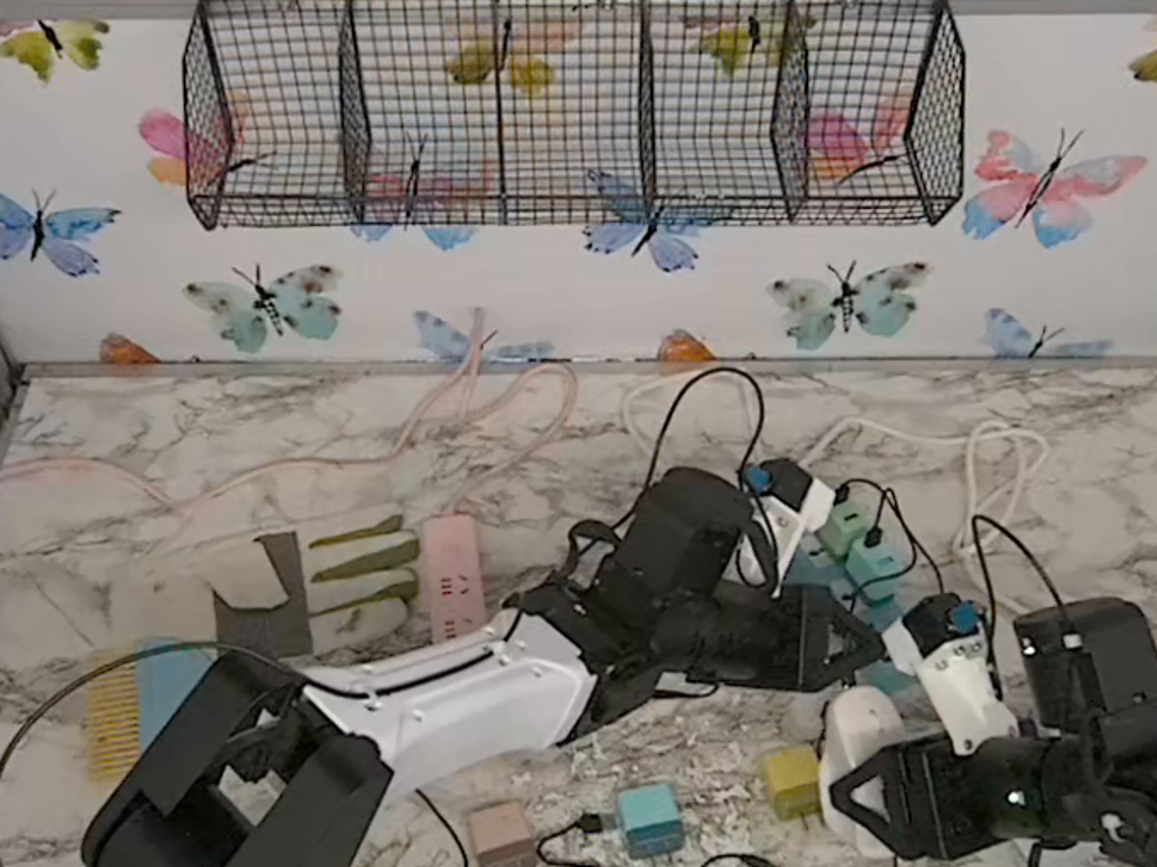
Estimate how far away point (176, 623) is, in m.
1.049
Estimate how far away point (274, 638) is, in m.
1.018
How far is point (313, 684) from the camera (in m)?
0.559
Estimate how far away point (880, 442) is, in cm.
117.6
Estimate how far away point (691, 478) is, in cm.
75.1
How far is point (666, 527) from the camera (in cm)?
71.0
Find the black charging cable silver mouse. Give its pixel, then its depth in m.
(591, 821), 0.942 m
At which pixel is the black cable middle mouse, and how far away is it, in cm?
(768, 862), 91.8 cm
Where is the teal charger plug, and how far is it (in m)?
(652, 820), 0.918 m
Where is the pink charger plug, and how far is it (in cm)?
(502, 832), 92.2 cm
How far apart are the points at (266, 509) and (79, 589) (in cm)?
16.8
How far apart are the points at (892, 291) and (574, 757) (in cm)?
55.2
